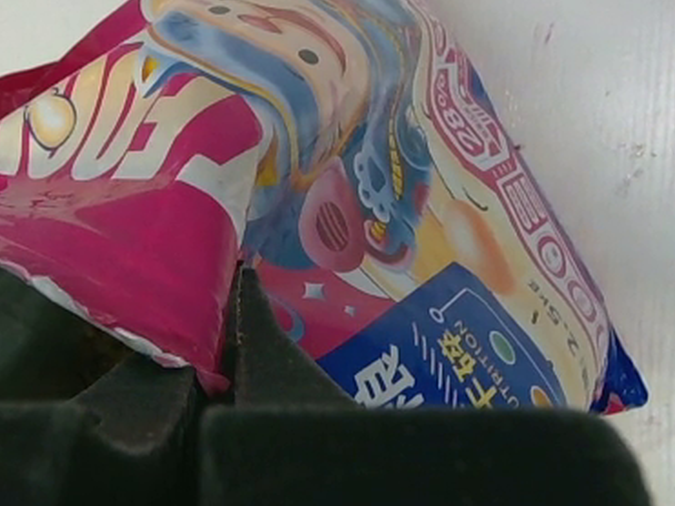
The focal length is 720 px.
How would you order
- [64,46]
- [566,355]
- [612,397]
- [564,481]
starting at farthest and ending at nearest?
[64,46] > [612,397] > [566,355] > [564,481]

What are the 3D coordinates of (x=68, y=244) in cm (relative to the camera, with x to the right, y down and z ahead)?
(-4.2, -0.1, 10.7)

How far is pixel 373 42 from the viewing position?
0.24m

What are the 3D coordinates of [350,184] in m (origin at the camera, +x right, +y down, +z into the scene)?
(0.003, -0.021, 0.217)

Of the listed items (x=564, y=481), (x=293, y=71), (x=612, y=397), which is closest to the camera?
(x=564, y=481)

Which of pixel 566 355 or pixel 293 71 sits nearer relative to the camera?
pixel 293 71

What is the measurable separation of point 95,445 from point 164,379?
1.90 inches

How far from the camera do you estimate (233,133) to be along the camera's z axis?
0.14 meters

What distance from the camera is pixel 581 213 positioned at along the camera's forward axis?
0.41 metres

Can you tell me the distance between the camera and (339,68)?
199 millimetres

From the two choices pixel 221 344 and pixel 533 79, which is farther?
pixel 533 79

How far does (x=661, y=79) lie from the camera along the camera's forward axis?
0.39m

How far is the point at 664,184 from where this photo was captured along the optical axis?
0.39 meters

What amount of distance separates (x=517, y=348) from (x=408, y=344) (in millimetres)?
57

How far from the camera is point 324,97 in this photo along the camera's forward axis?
0.18m

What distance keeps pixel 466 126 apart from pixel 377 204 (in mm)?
102

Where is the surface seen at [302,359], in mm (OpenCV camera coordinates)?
(-5, 14, 96)

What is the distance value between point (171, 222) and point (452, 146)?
0.19 meters

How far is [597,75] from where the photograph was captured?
395 mm

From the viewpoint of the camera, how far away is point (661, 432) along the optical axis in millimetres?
410

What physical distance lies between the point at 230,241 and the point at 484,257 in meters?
0.15

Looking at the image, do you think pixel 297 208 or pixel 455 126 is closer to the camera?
pixel 297 208

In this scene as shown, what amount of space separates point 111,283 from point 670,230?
360 mm
